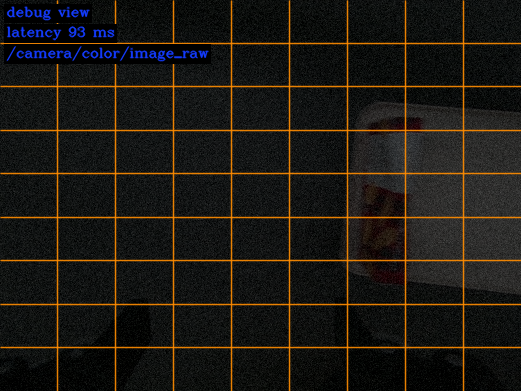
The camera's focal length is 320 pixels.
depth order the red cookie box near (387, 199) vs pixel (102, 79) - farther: pixel (102, 79)
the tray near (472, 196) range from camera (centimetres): 46.3
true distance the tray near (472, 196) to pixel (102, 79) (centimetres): 59.5
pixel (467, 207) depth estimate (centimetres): 46.6
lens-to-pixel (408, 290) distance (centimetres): 48.9
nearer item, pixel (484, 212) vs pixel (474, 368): pixel (474, 368)
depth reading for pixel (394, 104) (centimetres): 45.3
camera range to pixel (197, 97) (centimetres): 48.6
